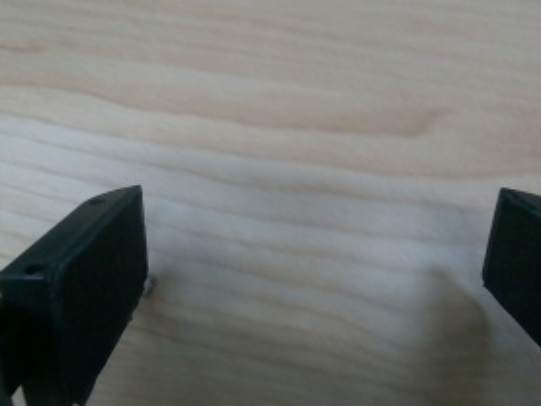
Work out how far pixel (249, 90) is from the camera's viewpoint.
0.13 metres

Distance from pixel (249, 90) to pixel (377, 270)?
0.07 metres

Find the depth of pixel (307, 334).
0.10 metres

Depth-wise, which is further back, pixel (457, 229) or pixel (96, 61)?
pixel (96, 61)

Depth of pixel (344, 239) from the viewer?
0.11 metres

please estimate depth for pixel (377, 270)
0.11 metres

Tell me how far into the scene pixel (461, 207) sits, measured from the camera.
0.12 metres

